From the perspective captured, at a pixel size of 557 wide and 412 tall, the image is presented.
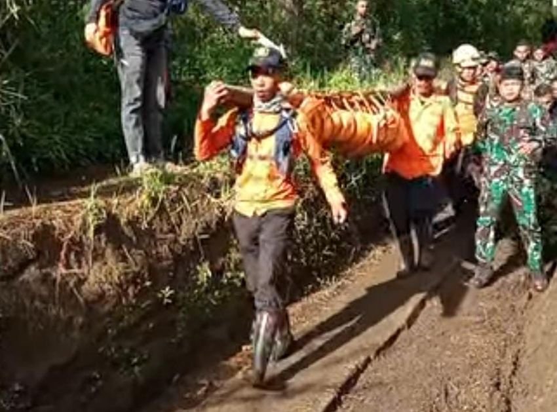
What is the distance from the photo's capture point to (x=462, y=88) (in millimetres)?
10016

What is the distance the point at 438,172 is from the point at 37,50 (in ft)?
10.9

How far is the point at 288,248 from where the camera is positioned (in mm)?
7184

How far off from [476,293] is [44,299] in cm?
378

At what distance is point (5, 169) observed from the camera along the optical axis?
8094mm

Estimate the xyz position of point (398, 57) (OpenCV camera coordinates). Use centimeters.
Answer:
(169, -208, 1599)

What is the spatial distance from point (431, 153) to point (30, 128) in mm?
3174

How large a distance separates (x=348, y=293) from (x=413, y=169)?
1.13m

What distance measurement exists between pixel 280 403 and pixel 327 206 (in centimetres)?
273

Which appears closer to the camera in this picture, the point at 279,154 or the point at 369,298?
the point at 279,154

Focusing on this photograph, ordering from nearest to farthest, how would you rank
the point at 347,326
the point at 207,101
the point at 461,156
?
1. the point at 207,101
2. the point at 347,326
3. the point at 461,156

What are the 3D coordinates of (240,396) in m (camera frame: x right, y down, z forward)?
(-0.25, 1.22, 7.28)

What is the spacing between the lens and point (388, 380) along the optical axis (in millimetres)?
7566

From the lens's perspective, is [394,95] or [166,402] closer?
[166,402]

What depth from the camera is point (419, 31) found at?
18.2 m

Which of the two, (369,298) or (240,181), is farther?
(369,298)

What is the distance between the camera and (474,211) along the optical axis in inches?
432

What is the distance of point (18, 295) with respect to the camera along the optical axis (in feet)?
22.1

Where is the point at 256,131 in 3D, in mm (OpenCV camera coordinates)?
(-134, -456, 6949)

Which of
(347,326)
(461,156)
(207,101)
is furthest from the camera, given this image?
(461,156)

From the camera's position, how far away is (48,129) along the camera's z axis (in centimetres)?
849

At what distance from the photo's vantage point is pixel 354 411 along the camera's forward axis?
23.3 feet

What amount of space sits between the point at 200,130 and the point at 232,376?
186 centimetres
